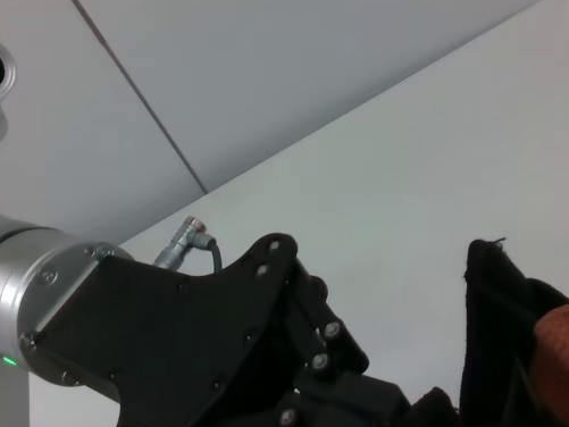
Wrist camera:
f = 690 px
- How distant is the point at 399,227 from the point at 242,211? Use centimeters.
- 15.6cm.
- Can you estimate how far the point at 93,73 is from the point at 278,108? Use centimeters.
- 17.3cm.
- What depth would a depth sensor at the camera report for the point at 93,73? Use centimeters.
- 56.5cm.
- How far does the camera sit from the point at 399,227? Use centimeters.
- 53.0cm.
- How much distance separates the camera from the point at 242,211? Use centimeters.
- 62.1cm.
